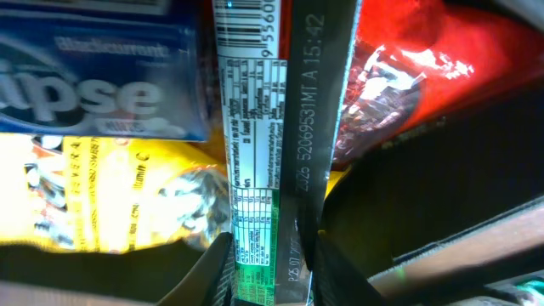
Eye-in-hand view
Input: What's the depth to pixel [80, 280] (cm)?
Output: Looks like 14.7 cm.
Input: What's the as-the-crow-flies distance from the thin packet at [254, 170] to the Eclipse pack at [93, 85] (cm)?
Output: My estimate is 4.3 cm.
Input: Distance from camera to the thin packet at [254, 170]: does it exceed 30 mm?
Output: yes
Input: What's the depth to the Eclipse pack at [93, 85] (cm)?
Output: Maybe 6.1 cm.
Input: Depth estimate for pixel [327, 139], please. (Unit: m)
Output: 0.072 m, roughly.
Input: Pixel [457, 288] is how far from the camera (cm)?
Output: Depth: 31.3 cm.
